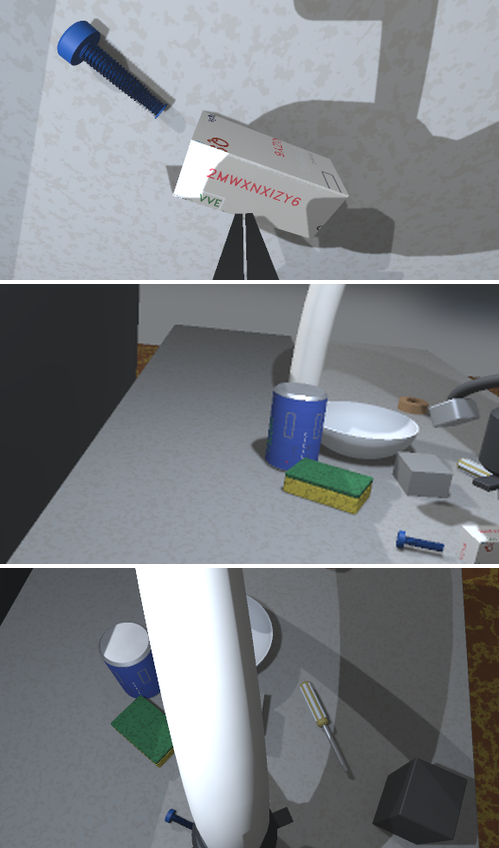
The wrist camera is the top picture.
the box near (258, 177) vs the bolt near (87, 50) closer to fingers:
The box.
